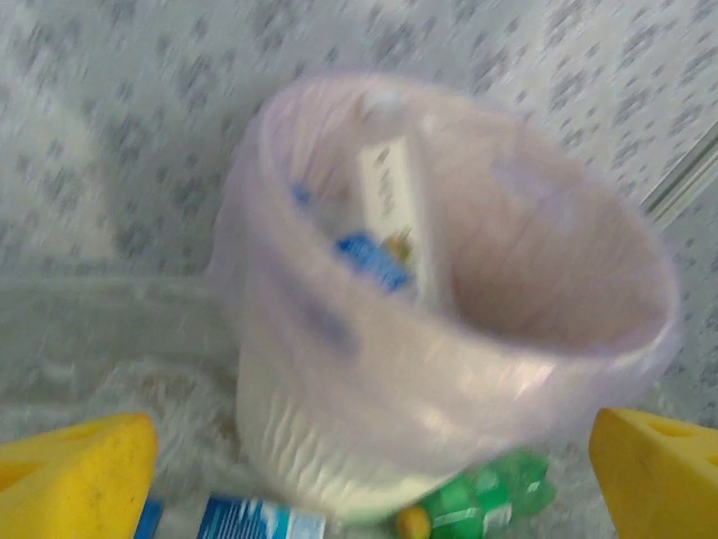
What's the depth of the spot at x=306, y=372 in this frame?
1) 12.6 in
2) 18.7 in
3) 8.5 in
3
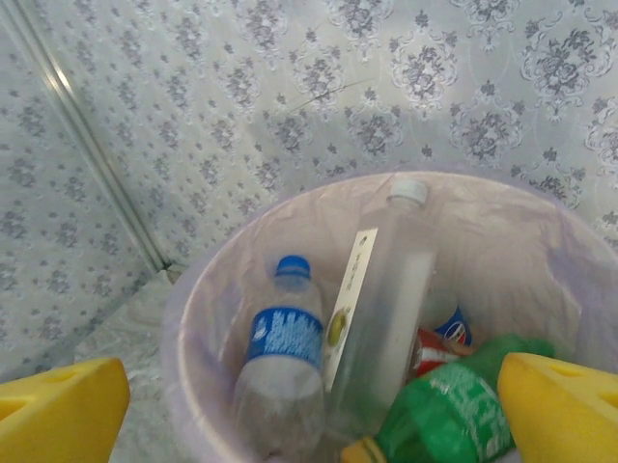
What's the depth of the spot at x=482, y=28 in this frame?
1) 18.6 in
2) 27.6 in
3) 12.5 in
3
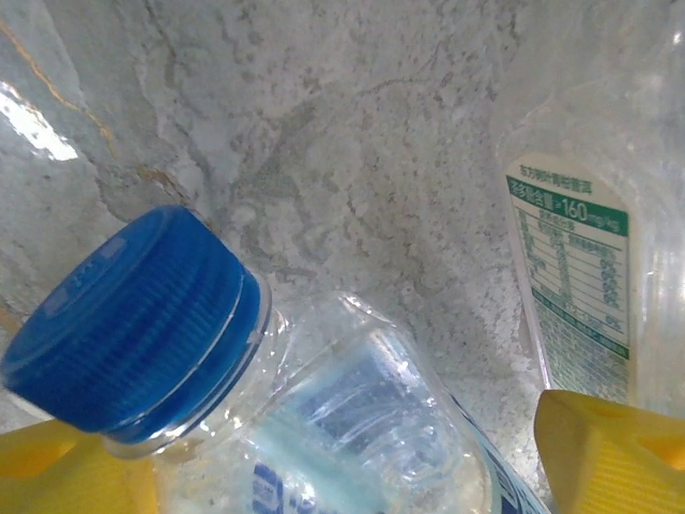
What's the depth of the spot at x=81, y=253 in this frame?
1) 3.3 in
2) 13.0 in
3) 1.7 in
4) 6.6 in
1
